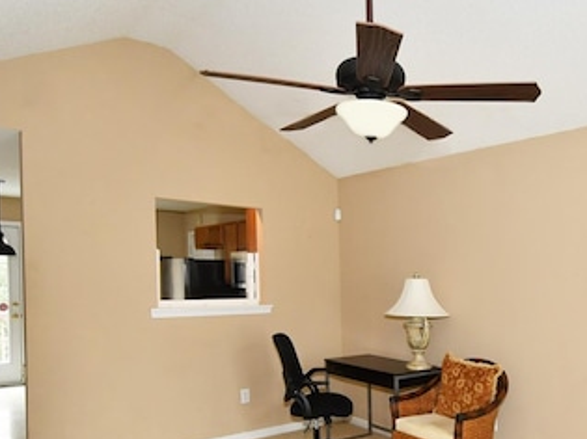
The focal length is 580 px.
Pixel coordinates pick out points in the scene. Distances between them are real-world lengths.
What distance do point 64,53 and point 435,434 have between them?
3.59m

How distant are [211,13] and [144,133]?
1.06 meters

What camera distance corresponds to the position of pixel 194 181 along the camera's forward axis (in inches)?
191

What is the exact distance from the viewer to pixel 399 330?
4808 millimetres

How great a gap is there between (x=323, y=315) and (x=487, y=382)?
2.13m

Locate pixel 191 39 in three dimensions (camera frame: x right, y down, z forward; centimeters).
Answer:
(-73, -129, 453)

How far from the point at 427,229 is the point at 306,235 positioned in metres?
1.26

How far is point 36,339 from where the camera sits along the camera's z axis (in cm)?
410

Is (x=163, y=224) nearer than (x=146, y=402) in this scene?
No

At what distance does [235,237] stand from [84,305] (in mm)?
2178

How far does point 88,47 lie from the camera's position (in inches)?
176

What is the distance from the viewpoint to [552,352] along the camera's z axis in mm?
3522

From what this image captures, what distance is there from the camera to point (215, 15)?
412cm

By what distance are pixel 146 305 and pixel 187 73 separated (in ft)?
6.12

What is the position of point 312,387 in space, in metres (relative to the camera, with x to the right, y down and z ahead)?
(0.14, 1.25, 4.21)

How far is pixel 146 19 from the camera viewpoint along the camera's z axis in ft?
13.9

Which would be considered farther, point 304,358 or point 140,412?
point 304,358

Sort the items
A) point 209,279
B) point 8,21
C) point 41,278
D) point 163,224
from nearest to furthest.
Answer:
point 8,21 < point 41,278 < point 209,279 < point 163,224

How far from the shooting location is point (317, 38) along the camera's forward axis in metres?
3.83

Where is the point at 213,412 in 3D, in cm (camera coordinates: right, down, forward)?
(-65, 159, 474)

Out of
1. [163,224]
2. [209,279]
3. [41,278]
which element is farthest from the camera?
[163,224]

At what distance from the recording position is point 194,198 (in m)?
4.85

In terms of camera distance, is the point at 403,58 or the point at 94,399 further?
the point at 94,399
